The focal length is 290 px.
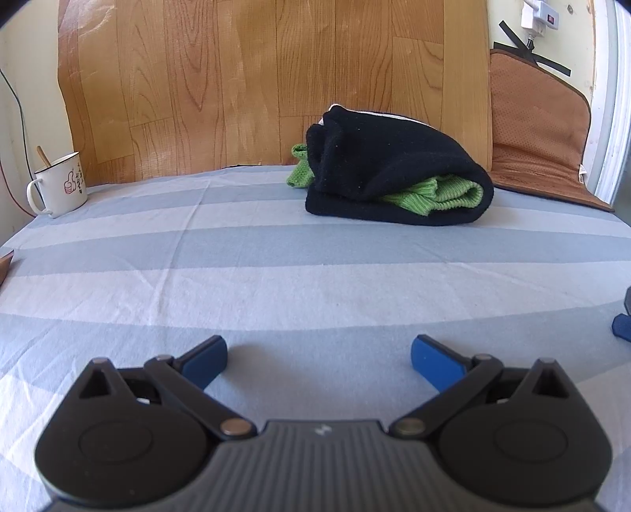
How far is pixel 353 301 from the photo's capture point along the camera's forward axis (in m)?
0.182

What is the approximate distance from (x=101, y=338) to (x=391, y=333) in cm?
18.6

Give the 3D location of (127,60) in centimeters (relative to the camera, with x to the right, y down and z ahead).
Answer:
(-31.9, -34.6, 30.5)

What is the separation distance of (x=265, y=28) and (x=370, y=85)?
0.189 m

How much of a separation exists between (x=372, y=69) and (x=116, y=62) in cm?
42.9

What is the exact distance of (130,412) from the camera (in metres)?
0.056

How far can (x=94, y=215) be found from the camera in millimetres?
305

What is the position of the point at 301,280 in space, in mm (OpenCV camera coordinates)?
(-14, 7, 200)

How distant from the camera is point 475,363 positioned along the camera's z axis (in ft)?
0.299

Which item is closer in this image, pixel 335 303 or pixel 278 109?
pixel 335 303

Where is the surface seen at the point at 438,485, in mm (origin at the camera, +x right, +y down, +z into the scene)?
(22, 40, 40)

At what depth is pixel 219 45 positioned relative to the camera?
0.329 m

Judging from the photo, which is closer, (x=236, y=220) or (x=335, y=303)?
(x=335, y=303)

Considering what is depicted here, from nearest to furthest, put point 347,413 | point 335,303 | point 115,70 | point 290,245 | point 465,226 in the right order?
point 347,413 → point 335,303 → point 290,245 → point 465,226 → point 115,70

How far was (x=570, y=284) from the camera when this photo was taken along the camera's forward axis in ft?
0.632

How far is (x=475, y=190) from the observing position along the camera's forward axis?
244 mm

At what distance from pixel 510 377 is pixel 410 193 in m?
0.209

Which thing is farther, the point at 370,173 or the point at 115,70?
the point at 115,70

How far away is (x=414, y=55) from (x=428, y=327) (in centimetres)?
43.4

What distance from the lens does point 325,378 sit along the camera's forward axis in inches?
5.45

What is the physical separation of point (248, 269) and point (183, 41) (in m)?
0.403

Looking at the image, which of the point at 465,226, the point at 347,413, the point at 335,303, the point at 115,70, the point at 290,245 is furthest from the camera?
the point at 115,70

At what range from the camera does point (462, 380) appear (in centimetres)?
7.6
